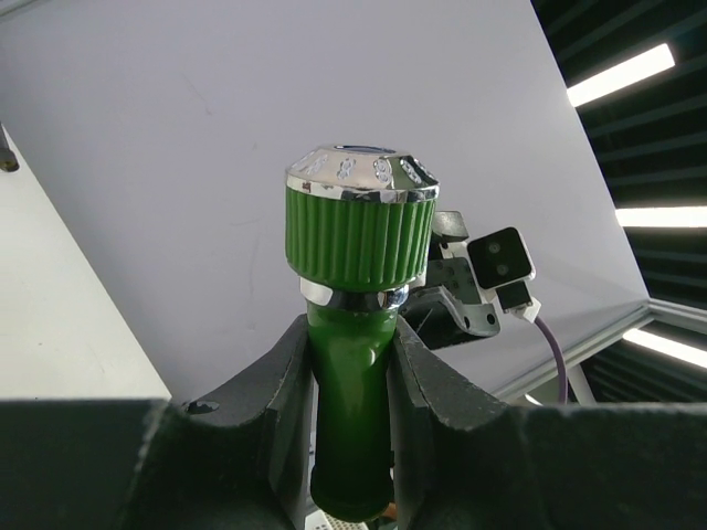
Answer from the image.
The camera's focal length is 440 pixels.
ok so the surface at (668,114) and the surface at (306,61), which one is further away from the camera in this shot surface at (668,114)
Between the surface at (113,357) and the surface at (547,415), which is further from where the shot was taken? surface at (113,357)
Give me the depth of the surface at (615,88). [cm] 209.6
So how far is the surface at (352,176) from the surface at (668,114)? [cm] 260.2
